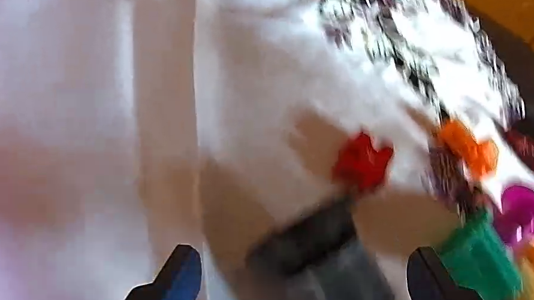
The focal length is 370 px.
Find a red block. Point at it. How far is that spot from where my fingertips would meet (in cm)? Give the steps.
Where the fingertips would meet: at (302, 248), depth ≈ 13.1 cm
Red block: at (362, 163), depth ≈ 22.6 cm
Forward = object depth − fingertip depth = 22.6 − 13.1 = 9.5 cm
Right of the fingertips ≈ 3.7 cm
Down from the fingertips ≈ -2.8 cm
Straight-line distance = √(forward² + right² + down²) = √(9.5² + 3.7² + (-2.8)²) = 10.6 cm
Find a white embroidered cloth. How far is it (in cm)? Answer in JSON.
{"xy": [78, 106], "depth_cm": 17.1}
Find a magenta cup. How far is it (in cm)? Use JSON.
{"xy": [524, 214], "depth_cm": 24.5}
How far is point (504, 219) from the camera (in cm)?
24.8
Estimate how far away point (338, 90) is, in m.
0.272
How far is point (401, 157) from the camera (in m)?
0.263
